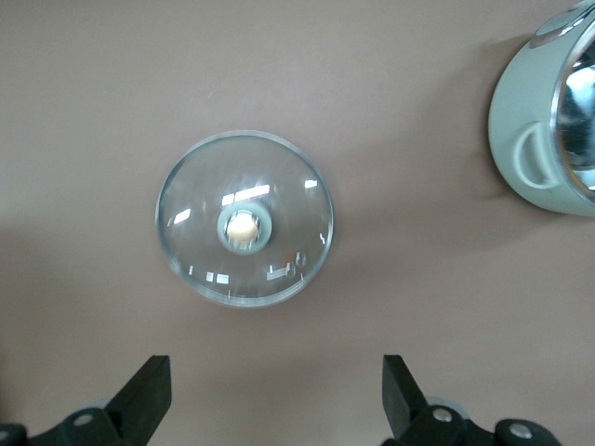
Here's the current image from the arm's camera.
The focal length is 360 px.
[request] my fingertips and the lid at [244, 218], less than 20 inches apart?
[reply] yes
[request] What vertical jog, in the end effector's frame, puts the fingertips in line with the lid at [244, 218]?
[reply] up by 1.8 inches
